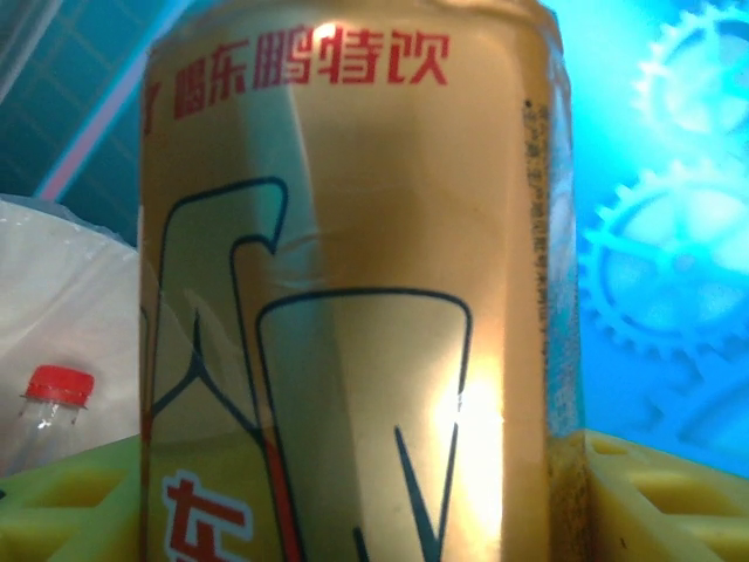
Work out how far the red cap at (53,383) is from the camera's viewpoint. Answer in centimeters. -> 24.3 centimeters.
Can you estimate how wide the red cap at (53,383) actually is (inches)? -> 0.7 inches.
